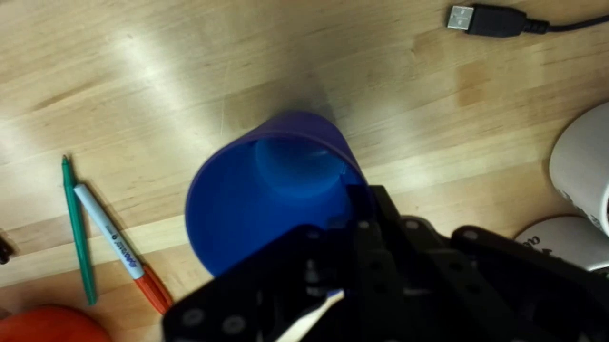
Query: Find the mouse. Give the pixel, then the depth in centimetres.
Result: This image doesn't seem to have a mouse in it.
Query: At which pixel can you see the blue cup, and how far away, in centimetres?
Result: (267, 199), 22.0 centimetres
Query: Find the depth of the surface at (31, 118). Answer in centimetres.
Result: 24.8 centimetres, roughly.
